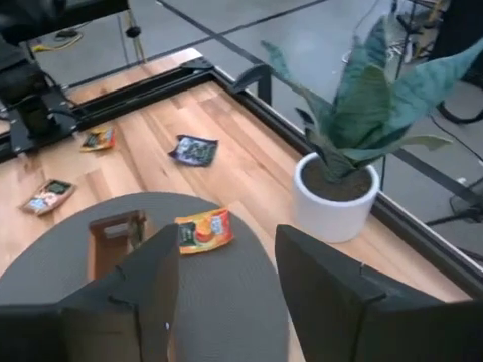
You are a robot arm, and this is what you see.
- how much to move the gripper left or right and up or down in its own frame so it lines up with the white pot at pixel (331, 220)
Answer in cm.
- Right: 14.1 centimeters and down: 11.8 centimeters.
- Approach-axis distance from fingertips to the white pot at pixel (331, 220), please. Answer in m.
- 0.242 meters.
